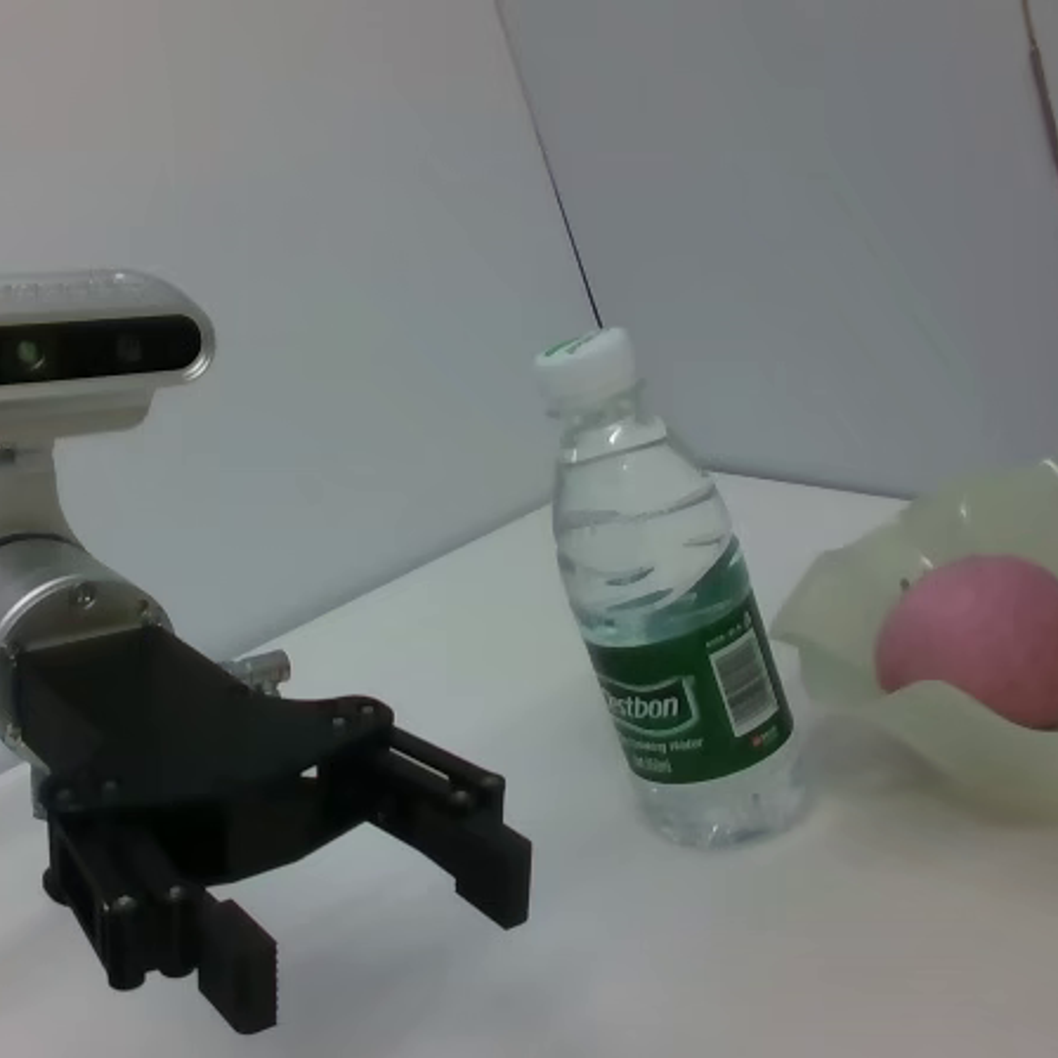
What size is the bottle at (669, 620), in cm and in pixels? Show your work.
Actual span ~ 18.3 cm
Edge pixels: (576, 339), (743, 841)
Span in the image = sqrt((743 - 576)**2 + (841 - 339)**2) = 529 px
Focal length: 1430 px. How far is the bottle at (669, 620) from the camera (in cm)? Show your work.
Distance from the camera = focal length * actual span / span in the image = 1430 * 18.3 / 529 = 49.5 cm
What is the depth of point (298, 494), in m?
0.893
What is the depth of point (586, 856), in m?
0.528
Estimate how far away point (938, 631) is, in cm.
47.8
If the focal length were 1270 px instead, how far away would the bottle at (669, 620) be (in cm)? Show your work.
Distance from the camera = focal length * actual span / span in the image = 1270 * 18.3 / 529 = 43.9 cm
